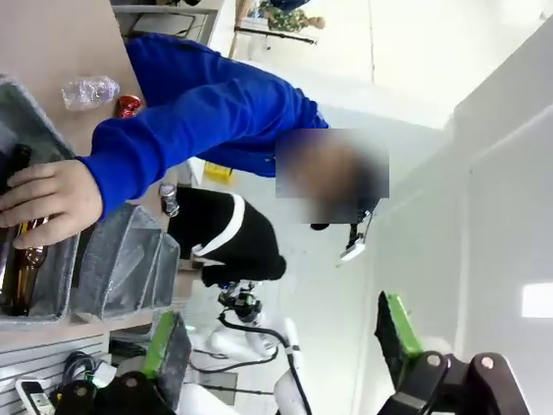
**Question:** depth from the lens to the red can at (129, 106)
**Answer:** Roughly 0.69 m.

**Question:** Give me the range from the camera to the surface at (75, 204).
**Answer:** 0.33 m.

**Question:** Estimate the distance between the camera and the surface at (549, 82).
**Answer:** The surface at (549, 82) sits about 1.78 m away.

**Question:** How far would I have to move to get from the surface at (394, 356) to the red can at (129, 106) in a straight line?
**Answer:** About 0.72 m, straight-line.

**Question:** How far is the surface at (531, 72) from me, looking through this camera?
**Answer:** That's 1.96 m.

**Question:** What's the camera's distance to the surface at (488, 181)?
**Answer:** The surface at (488, 181) sits about 2.33 m away.

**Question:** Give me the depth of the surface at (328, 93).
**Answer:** It's about 2.89 m away.

